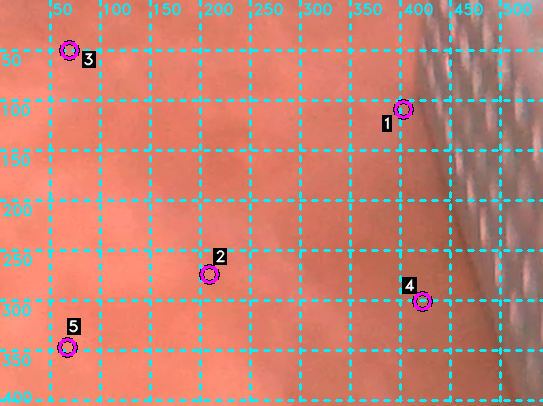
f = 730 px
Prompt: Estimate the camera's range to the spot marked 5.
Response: ~21.7 centimetres

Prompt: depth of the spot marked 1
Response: ~29.6 centimetres

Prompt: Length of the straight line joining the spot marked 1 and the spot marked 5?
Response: ~16.0 centimetres

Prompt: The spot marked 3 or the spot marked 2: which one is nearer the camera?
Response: The spot marked 2

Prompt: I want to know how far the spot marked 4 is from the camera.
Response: ~23.3 centimetres

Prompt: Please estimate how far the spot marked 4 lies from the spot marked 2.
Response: ~6.7 centimetres

